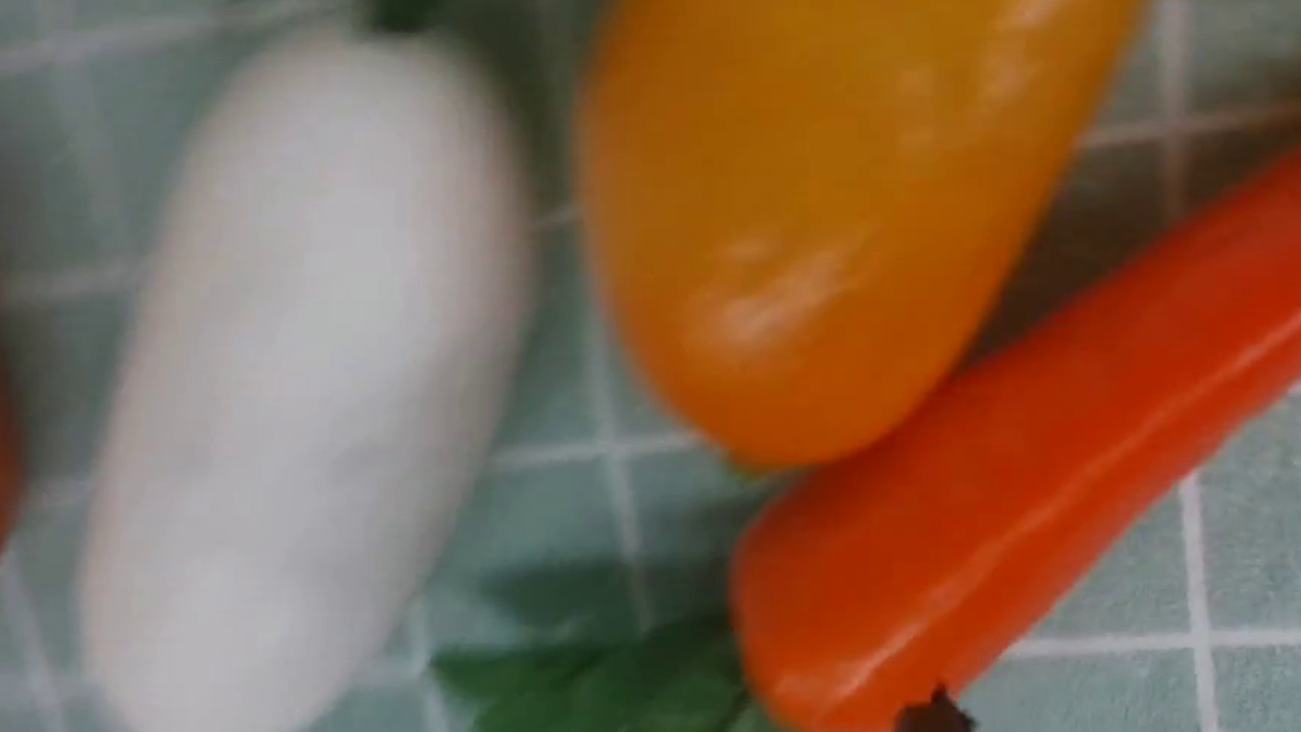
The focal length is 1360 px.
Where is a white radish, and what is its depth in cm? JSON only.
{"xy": [334, 306], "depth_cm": 20.1}
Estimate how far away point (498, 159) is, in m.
0.204
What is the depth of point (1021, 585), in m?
0.195
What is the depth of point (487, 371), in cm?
21.2
